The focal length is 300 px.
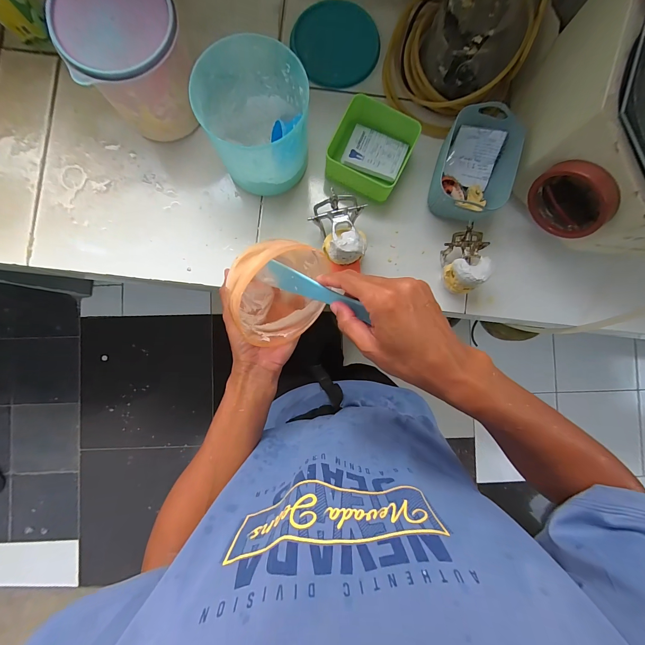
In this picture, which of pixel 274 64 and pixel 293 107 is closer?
pixel 274 64

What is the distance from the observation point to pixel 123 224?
0.55 metres

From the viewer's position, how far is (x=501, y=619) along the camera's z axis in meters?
0.17

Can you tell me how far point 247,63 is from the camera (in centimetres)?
44.5

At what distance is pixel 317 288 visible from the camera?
29.4 cm

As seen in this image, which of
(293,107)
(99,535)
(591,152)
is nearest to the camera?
(591,152)

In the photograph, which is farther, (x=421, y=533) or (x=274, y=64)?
(x=274, y=64)

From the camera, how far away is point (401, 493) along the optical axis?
26.8cm

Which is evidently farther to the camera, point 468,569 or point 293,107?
point 293,107

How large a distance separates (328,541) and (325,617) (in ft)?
0.16

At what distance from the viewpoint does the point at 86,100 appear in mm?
545

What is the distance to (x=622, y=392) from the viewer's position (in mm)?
1443

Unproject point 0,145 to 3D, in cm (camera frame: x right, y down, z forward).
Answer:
(-59.1, -32.5, 54.5)

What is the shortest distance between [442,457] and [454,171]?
0.50 metres

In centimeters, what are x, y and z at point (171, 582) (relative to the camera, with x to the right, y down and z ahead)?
(-11.3, 19.4, 22.2)

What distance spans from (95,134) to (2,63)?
0.21 m

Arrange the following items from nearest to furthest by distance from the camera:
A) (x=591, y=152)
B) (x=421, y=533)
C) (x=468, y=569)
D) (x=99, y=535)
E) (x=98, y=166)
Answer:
(x=468, y=569), (x=421, y=533), (x=591, y=152), (x=98, y=166), (x=99, y=535)

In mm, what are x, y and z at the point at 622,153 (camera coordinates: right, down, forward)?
(385, -217, 381)

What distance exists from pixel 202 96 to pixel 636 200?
62.3 cm

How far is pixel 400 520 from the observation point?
0.763 feet

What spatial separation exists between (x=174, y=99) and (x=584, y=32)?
1.964ft

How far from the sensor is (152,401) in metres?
1.36

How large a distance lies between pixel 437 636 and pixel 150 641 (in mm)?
174
